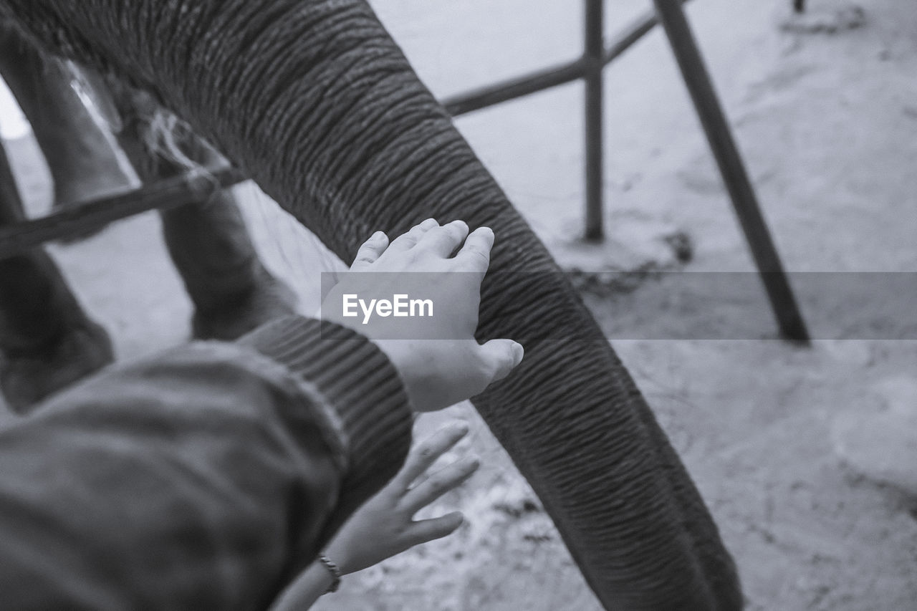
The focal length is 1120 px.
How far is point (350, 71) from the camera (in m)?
0.73
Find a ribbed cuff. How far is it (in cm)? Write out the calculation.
Location: (349, 397)
Edge pixels: (301, 316), (390, 478)
Span in the image = √((390 - 301)² + (478 - 316)²) = 185 px
Actual span ≈ 9.0 cm
Depth = focal length · actual span / span in the image = 1120 · 9.0 / 185 = 54.5 cm
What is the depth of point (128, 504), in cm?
47.6
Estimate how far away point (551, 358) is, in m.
0.77
